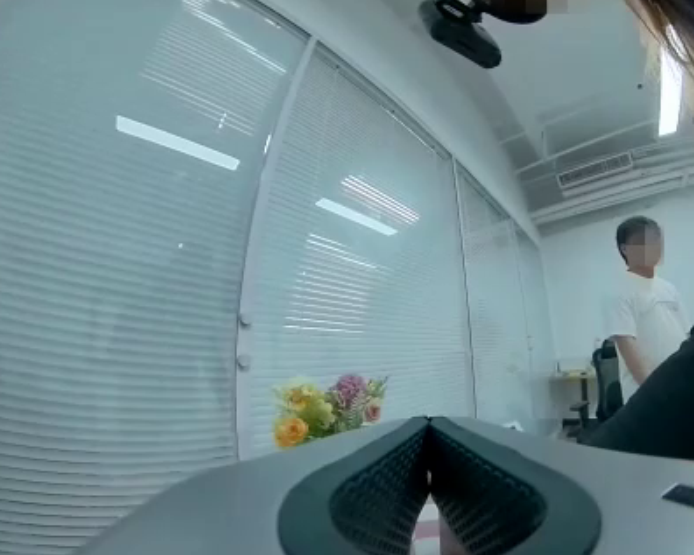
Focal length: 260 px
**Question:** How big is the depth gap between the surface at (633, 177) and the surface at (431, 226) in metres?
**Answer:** roughly 0.36 meters

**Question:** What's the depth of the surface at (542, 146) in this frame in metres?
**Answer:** roughly 2.12 meters

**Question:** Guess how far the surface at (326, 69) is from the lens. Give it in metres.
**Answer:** roughly 0.99 meters

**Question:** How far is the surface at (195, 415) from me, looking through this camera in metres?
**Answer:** roughly 0.53 meters

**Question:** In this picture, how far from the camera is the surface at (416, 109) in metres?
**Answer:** roughly 1.32 meters

